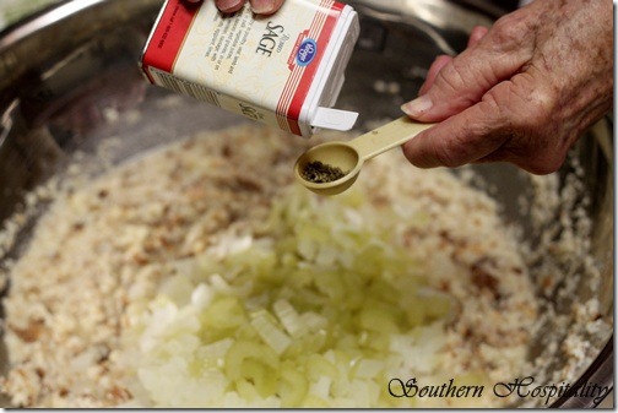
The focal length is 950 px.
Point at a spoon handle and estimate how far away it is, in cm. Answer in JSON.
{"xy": [386, 136], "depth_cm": 39.8}
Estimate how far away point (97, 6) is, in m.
0.52
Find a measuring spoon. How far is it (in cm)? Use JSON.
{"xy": [356, 153], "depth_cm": 39.7}
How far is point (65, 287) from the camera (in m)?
0.52
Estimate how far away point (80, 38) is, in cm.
52.3
